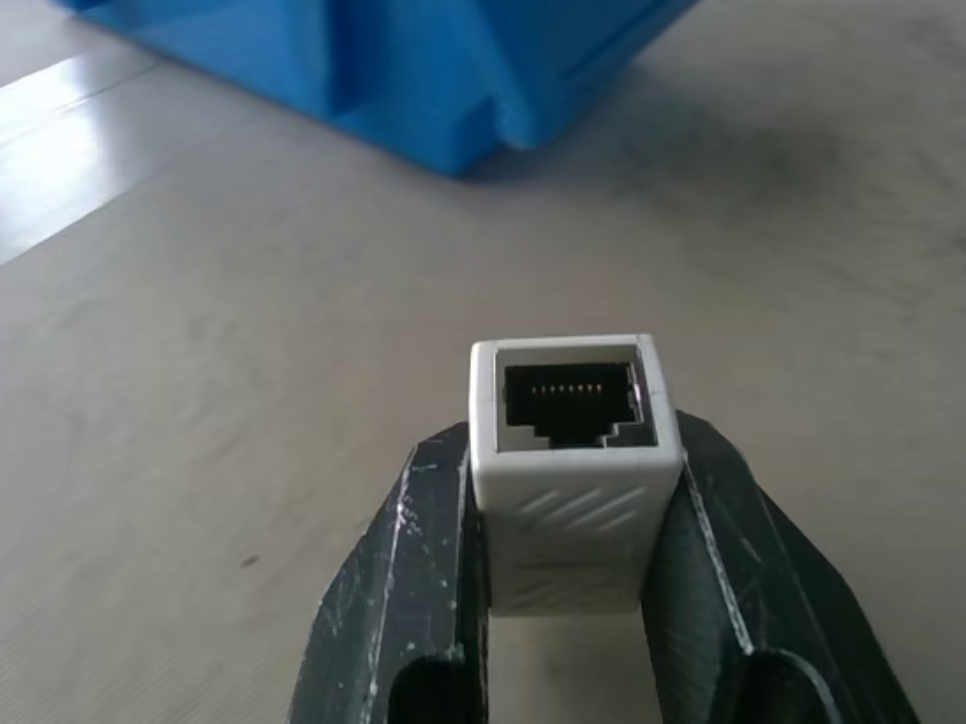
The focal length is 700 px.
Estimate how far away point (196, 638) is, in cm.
9.5
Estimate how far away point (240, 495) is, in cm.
11.0
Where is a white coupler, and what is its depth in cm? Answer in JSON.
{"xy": [570, 453], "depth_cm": 7.0}
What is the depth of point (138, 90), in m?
0.185
